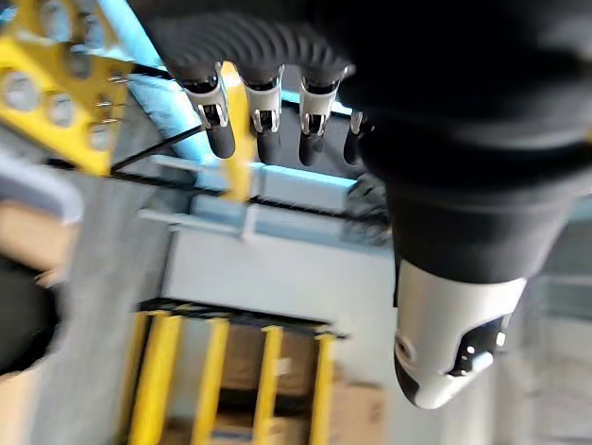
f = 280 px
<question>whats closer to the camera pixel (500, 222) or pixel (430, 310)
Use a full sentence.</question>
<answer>Depth-wise, of pixel (500, 222) and pixel (430, 310), the nearer is pixel (500, 222).</answer>
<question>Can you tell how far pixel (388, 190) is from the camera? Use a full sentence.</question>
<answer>Pixel (388, 190) lies at roughly 7.7 centimeters from the camera.</answer>
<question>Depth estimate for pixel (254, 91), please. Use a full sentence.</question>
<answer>Pixel (254, 91) has a depth from the camera of 13.1 centimeters.</answer>
